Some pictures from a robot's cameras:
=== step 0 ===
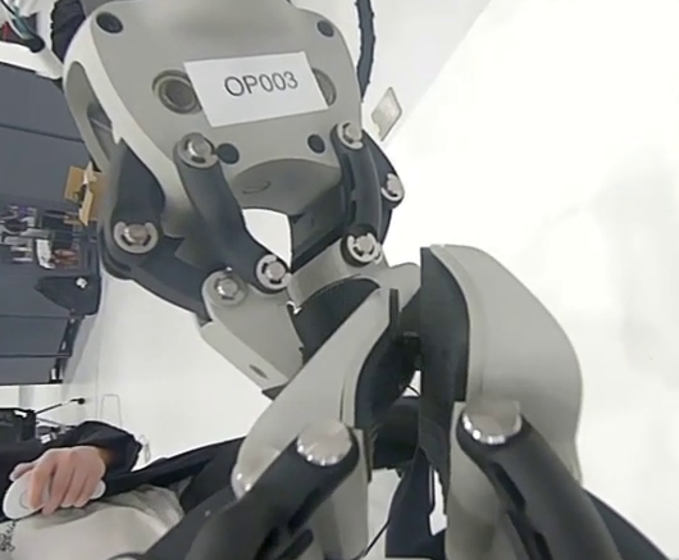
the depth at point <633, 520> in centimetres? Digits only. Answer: 30.5
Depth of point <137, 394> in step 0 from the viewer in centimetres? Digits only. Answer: 382.9
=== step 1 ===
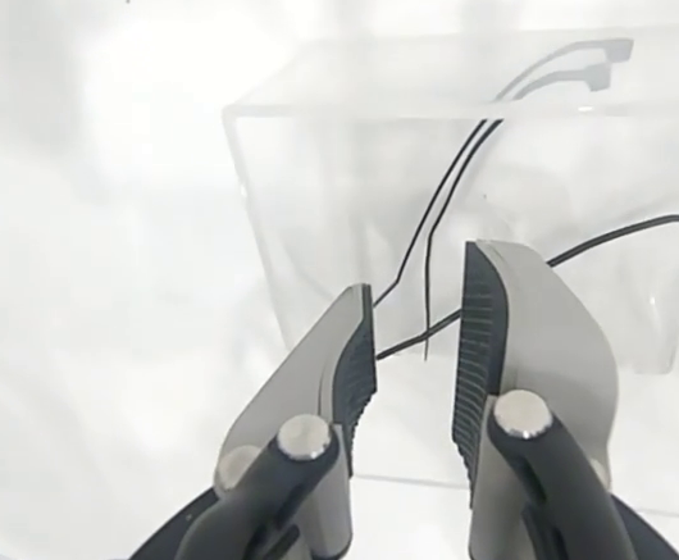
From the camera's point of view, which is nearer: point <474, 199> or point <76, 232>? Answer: point <474, 199>
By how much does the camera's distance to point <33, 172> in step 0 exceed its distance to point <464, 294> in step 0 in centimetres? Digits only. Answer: 456.5
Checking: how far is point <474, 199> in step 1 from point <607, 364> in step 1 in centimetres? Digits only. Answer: 5.6
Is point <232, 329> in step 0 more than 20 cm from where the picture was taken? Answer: no
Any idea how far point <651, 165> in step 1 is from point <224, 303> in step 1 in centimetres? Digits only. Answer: 12.1
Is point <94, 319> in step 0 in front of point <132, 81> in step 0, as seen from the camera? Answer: no
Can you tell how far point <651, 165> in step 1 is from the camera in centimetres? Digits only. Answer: 11.6
